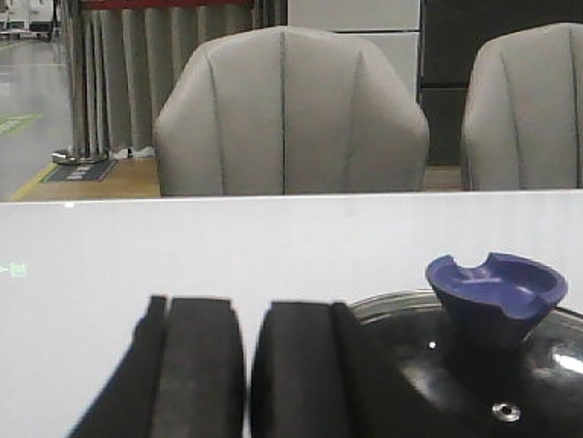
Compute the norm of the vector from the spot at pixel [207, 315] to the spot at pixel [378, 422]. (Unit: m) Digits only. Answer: 0.03
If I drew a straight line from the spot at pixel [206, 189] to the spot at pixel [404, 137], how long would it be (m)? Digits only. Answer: 0.35
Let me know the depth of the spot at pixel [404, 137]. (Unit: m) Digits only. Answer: 1.27
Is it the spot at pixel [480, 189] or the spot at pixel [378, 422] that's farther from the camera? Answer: spot at pixel [480, 189]
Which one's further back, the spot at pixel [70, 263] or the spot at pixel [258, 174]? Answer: spot at pixel [258, 174]
